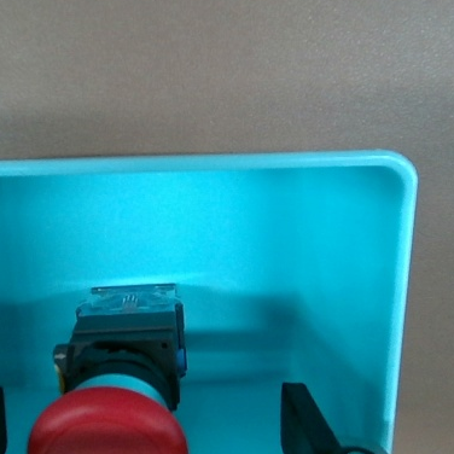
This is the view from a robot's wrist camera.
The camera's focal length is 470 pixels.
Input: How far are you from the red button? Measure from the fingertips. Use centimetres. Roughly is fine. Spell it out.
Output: Six centimetres
